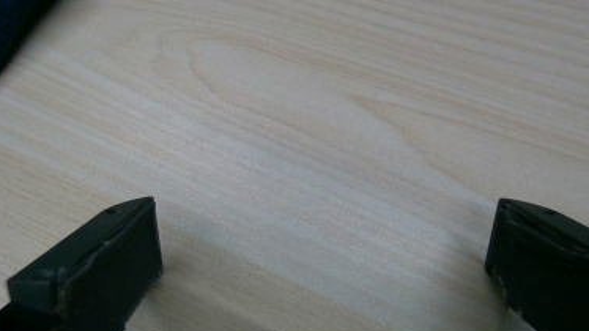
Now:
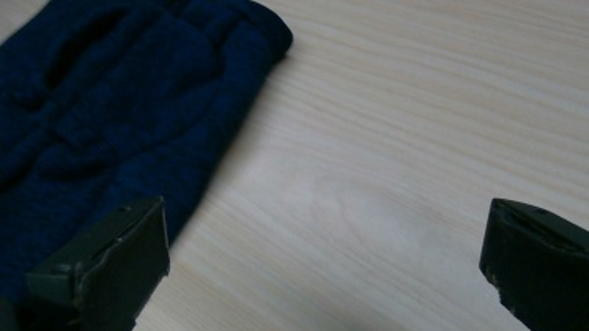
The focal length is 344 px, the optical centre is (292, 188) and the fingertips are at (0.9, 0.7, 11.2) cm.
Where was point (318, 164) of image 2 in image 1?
[166, 19]
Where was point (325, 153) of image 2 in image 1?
[174, 8]
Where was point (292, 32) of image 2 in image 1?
out of view
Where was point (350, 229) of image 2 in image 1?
[198, 77]
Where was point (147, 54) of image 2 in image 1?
out of view
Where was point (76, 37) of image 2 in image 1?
out of view
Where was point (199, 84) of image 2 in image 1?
out of view
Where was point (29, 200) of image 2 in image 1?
out of view
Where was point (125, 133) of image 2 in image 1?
out of view
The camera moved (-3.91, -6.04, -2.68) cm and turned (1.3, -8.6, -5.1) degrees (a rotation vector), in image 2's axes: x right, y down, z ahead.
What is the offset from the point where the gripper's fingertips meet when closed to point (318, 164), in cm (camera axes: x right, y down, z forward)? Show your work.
Match in image 1: (166, 19)
Lens distortion: small
Corrected for the turn = (166, 19) rotated by (-1.3, 8.6, 5.1) degrees = (237, 27)
Disparity in y = 27 - 164 = -137 px
Pixels from centre = 27 - 188 = -161 px
Depth = (focal length * move down - pixels from centre * move ahead) / disparity = (344 * (-6.04) - (-161) * (-2.68)) / (-137) = (-2077.76 - 431.48) / (-137) = -2509.24 / (-137) = 18.3 cm
Right of the camera = (x - centre x) * depth / focal length = (318 - 292) * 18.3 / 344 = 1.4 cm
Down from the camera = (y - centre y) * depth / focal length = (164 - 188) * 18.3 / 344 = -1.3 cm
From the fingertips = (right, down, depth) - fingertips = (1.4, -1.3, 18.3) - (0.9, 0.7, 11.2) = (0.5, -2.0, 7.1) cm
Between the fingers? no
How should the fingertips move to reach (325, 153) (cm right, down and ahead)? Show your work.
Match in image 1: (174, 8)
Lens distortion: small
Corrected for the turn = (174, 8) rotated by (-1.3, 8.6, 5.1) degrees = (245, 17)
Disparity in y = 17 - 153 = -136 px
Pixels from centre = 17 - 188 = -171 px
Depth = (focal length * move down - pixels from centre * move ahead) / disparity = (344 * (-6.04) - (-171) * (-2.68)) / (-136) = (-2077.76 - 458.28) / (-136) = -2536.04 / (-136) = 18.6 cm
Right of the camera = (x - centre x) * depth / focal length = (325 - 292) * 18.6 / 344 = 1.8 cm
Down from the camera = (y - centre y) * depth / focal length = (153 - 188) * 18.6 / 344 = -1.9 cm
From the fingertips = (right, down, depth) - fingertips = (1.8, -1.9, 18.6) - (0.9, 0.7, 11.2) = (0.9, -2.6, 7.4) cm
Between the fingers? no
